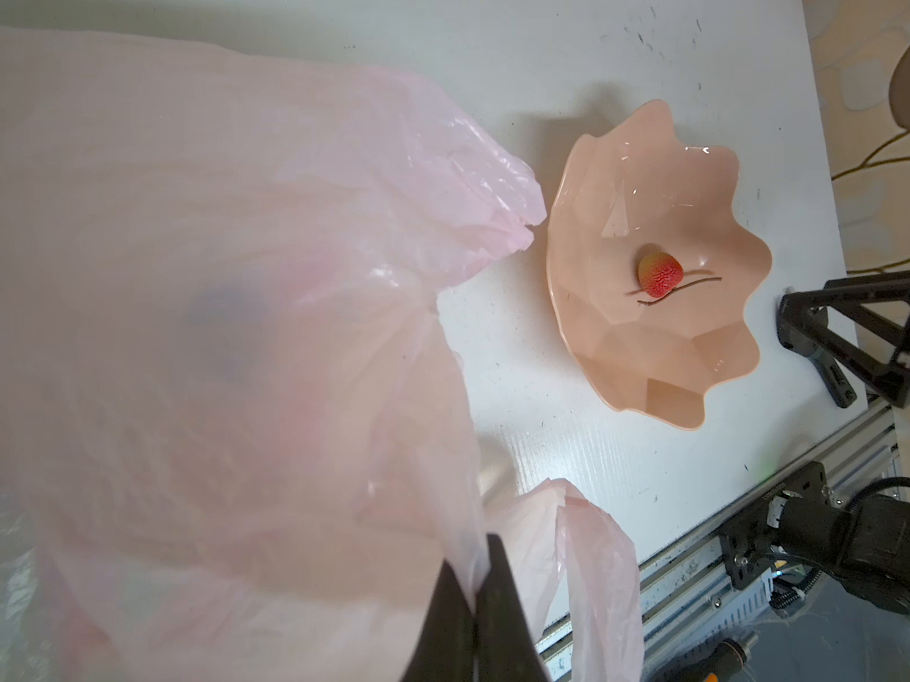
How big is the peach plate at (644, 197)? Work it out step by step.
Actual size: about 23.3 cm
Edges: (608, 132), (704, 401)
Size in pixels = sqrt((704 - 608)^2 + (401 - 132)^2) = 286 px
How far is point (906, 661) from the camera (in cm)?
55.9
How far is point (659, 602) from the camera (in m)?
0.378
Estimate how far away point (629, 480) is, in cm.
37.2
